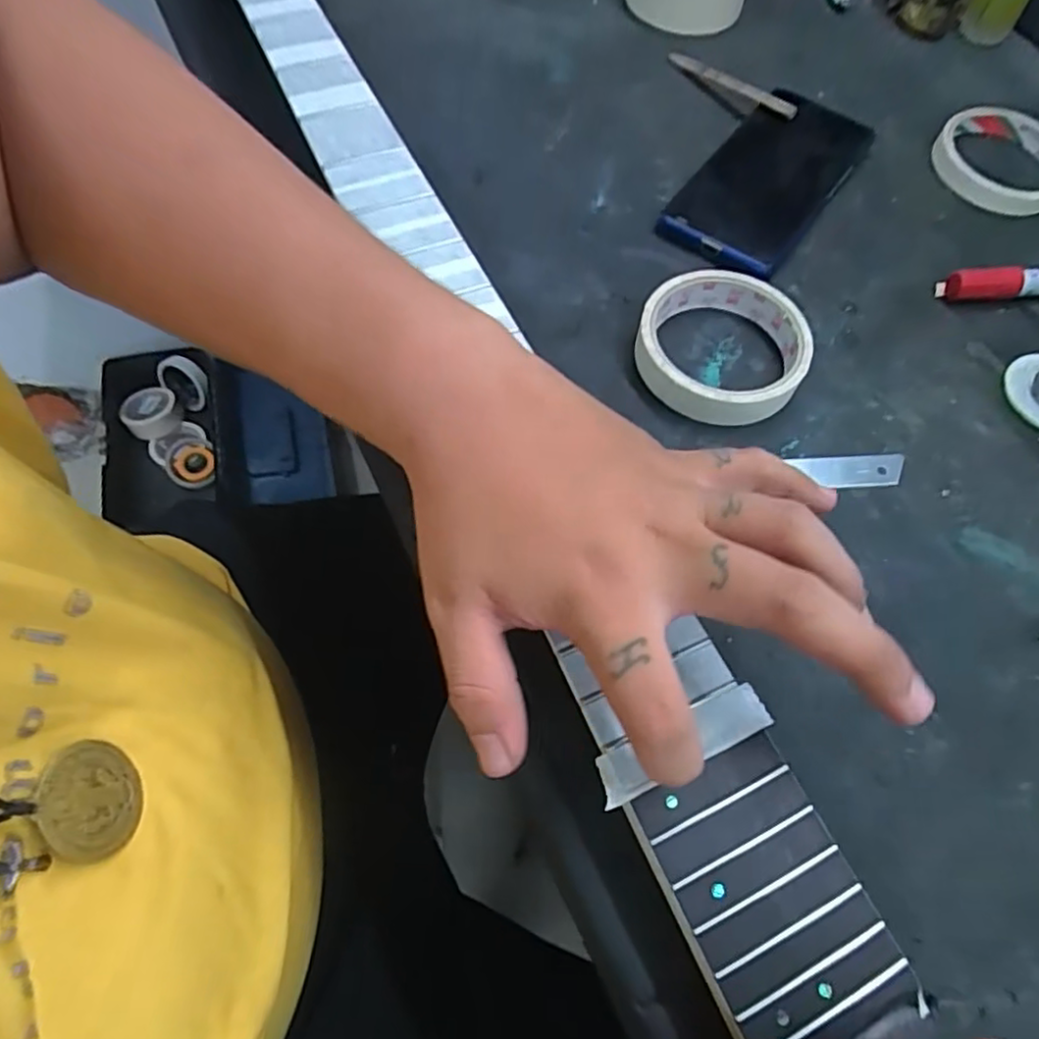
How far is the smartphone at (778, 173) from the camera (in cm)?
40.6
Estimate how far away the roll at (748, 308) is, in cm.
34.3
